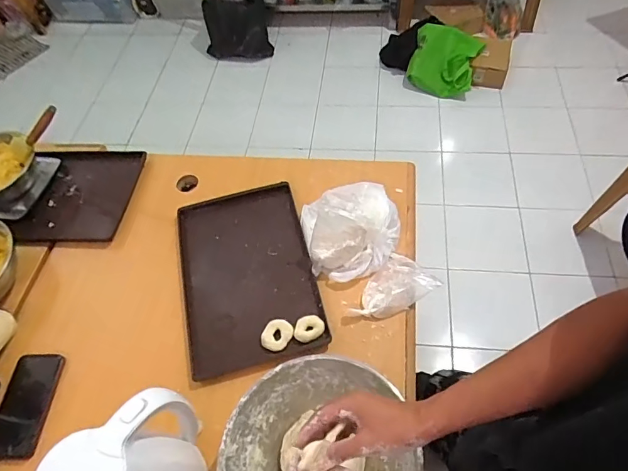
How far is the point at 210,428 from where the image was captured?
27.58 inches

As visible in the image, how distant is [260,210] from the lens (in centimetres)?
89.1

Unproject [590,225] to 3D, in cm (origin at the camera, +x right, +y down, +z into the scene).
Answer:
(100.8, -3.6, 151.4)

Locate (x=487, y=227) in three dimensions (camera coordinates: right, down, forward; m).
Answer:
(0.715, -0.035, 1.739)

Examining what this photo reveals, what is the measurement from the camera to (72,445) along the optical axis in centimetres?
50.0

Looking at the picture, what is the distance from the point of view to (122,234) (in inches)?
36.75

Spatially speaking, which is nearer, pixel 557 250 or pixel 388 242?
pixel 388 242

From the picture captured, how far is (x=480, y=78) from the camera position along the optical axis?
200.8cm

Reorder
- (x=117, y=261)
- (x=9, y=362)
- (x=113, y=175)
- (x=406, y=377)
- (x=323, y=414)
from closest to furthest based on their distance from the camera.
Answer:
(x=323, y=414) → (x=406, y=377) → (x=9, y=362) → (x=117, y=261) → (x=113, y=175)

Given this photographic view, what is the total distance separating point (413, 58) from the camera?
206.3cm

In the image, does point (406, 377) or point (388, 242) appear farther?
point (388, 242)

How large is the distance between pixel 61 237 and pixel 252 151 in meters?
1.204

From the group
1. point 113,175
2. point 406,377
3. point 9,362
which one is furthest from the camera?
point 113,175

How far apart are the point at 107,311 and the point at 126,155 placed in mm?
386

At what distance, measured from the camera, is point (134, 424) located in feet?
1.684

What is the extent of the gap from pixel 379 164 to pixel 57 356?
710 millimetres

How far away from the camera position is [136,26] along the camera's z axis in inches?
98.26

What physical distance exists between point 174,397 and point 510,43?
2.238m

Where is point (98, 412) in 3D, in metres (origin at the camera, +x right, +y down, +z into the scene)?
(-0.356, 0.294, 0.743)

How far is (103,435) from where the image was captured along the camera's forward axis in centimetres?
50.3

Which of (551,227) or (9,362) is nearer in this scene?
(9,362)

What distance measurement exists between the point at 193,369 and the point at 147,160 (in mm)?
540

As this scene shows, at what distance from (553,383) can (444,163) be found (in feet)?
5.291
